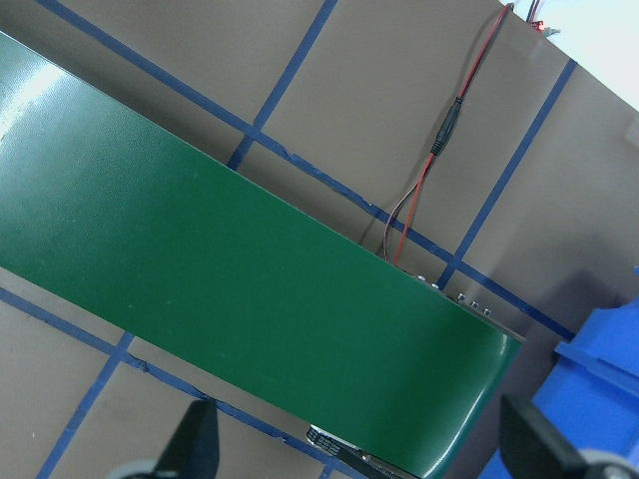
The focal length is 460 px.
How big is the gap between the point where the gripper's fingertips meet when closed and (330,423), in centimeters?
24.9

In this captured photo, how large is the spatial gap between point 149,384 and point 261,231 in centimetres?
19.6

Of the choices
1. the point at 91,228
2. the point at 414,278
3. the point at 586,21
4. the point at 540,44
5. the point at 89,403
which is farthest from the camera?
the point at 586,21

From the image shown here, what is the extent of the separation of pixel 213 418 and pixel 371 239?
330mm

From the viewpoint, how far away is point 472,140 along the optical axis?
1.513 ft

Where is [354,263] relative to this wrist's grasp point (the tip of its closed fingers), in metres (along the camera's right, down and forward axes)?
(0.015, -0.038, 0.219)

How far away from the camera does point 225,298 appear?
1.199ft

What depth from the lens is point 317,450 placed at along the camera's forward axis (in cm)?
46.9

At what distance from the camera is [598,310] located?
0.494 metres

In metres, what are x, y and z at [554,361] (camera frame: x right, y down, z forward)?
(0.251, 0.132, 0.500)

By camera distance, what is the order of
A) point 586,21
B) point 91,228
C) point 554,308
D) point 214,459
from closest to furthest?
point 214,459 → point 91,228 → point 554,308 → point 586,21

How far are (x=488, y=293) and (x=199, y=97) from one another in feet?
1.126

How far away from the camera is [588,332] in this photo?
1.589ft

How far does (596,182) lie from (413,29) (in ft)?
0.817

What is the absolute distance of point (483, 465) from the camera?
499 mm

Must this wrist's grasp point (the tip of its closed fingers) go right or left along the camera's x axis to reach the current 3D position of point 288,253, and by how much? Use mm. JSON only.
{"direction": "left", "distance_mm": 39}

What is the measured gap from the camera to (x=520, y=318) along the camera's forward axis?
48.8 centimetres

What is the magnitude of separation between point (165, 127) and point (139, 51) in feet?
0.223

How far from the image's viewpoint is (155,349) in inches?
17.06

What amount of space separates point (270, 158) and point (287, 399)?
0.214 m

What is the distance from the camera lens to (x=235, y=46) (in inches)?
16.46

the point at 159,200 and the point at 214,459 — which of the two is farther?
the point at 159,200

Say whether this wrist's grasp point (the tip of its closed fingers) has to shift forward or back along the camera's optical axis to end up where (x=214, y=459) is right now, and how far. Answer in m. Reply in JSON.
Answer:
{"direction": "back", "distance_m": 0.019}

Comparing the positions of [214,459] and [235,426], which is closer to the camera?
[214,459]

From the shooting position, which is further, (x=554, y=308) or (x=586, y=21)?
(x=586, y=21)

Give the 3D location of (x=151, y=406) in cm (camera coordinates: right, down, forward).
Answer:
(-16.1, 15.8, 43.8)

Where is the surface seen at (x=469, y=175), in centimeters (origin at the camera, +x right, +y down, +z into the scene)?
(14.8, -6.4, 46.4)
